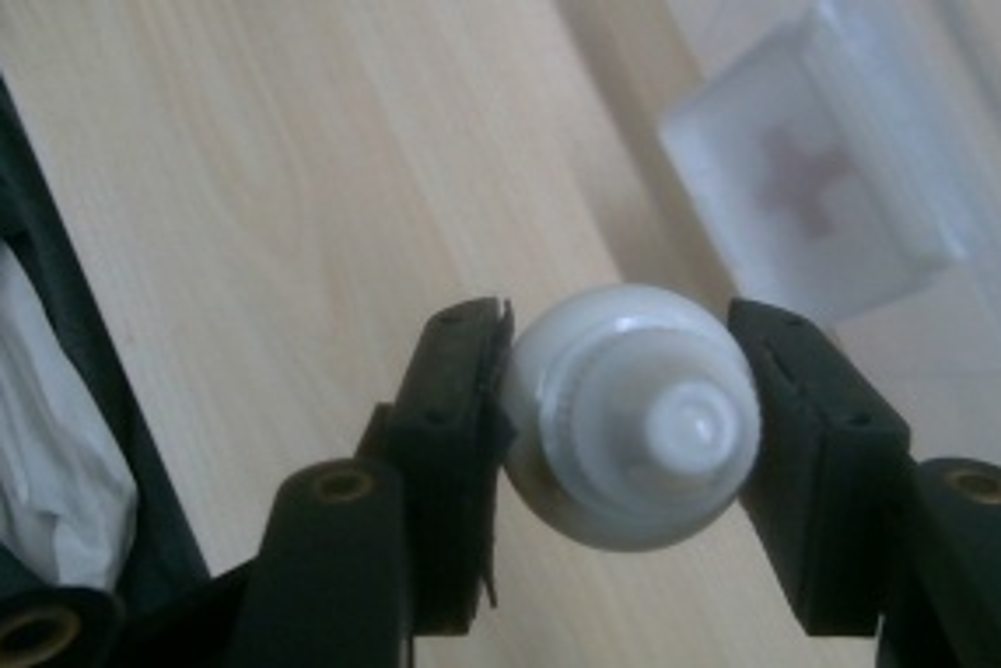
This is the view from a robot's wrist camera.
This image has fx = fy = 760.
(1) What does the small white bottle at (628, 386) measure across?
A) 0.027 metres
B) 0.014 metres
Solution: A)
